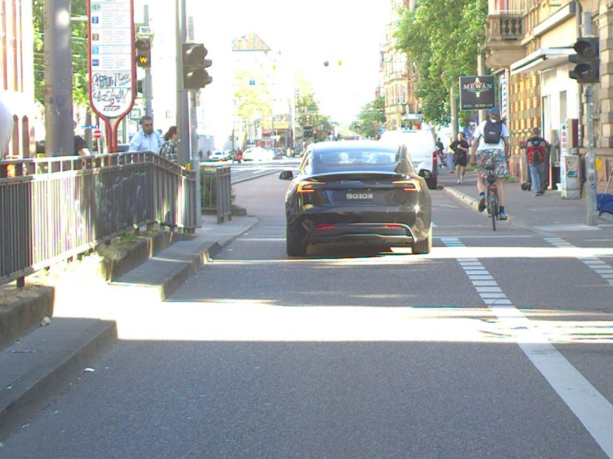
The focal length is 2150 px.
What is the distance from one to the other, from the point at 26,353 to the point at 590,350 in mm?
4200

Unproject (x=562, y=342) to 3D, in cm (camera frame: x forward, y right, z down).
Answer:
(1628, 194, 86)

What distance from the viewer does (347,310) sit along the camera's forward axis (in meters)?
19.4

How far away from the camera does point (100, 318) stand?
16578 millimetres

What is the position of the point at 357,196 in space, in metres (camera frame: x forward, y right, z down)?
(26.01, 0.61, -0.40)

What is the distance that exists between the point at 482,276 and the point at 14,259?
366 inches

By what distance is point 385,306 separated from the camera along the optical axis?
19.8 metres

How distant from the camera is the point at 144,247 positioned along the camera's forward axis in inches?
861

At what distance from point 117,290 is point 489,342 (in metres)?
4.22

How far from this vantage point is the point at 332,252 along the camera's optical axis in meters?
27.9

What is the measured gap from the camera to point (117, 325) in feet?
52.9

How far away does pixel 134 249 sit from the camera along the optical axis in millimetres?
21339

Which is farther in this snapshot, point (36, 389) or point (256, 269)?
point (256, 269)

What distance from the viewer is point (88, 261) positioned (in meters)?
18.8

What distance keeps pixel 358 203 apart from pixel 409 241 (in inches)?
32.3

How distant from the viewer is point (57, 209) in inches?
666

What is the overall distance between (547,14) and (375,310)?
46.2 meters

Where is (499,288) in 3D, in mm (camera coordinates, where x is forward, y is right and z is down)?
(21723, 1952, 598)

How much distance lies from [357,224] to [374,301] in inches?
239
